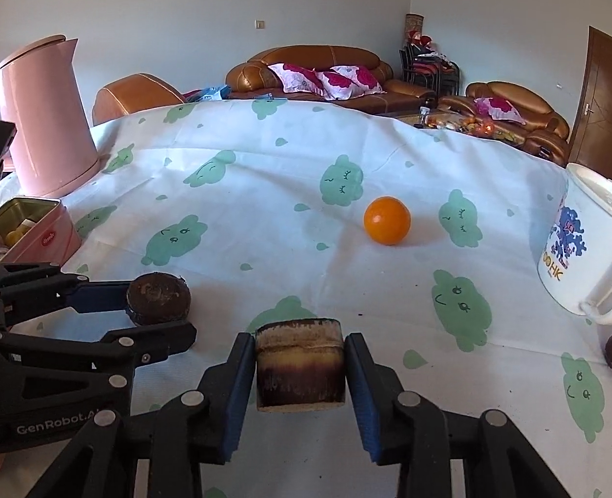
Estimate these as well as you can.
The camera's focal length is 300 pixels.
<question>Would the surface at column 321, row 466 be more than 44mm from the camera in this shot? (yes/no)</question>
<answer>yes</answer>
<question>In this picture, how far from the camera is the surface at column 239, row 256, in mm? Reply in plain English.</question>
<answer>Somewhere near 213mm.</answer>
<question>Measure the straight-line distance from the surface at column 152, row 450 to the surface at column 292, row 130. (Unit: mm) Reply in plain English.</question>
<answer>I'd say 325mm.</answer>
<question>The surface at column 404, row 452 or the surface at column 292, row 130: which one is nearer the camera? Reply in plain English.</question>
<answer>The surface at column 404, row 452 is closer.</answer>
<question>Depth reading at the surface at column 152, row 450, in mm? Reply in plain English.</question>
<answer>I'd estimate 49mm.</answer>
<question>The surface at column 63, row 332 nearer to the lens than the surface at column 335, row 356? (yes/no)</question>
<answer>no</answer>
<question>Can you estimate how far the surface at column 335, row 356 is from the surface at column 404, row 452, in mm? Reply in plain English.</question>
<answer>It's about 47mm.</answer>
